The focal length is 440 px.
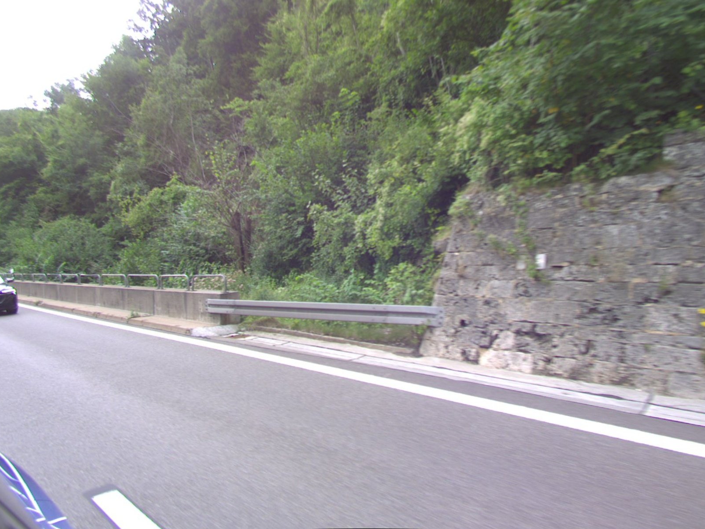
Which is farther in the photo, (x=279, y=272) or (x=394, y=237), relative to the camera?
(x=279, y=272)

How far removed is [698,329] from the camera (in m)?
4.59

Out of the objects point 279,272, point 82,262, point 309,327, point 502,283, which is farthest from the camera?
point 82,262

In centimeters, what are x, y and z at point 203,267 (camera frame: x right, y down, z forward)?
(-621, 11, 1874)

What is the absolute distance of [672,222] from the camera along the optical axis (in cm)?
504

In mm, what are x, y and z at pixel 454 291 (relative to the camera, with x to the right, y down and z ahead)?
(1610, 414, 6846)

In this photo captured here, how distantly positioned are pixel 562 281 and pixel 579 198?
3.81 ft

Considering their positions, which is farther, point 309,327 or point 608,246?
point 309,327

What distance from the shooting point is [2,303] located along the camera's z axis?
677 inches

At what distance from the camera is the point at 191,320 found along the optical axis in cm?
1116

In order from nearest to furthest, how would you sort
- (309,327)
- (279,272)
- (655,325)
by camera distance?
(655,325), (309,327), (279,272)

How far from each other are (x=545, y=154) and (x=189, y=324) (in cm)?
862

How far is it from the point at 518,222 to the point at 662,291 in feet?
6.75

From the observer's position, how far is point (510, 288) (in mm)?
6192

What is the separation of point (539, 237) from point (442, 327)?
1908 millimetres

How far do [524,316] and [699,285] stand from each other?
1.98m

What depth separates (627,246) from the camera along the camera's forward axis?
210 inches

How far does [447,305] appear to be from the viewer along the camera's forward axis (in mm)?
6808

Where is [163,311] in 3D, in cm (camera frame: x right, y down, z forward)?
(-518, 125, 1230)

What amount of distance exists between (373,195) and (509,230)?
6281mm

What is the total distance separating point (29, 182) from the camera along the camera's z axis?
52.1 metres

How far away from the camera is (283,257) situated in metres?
15.5

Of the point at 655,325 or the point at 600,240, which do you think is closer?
the point at 655,325
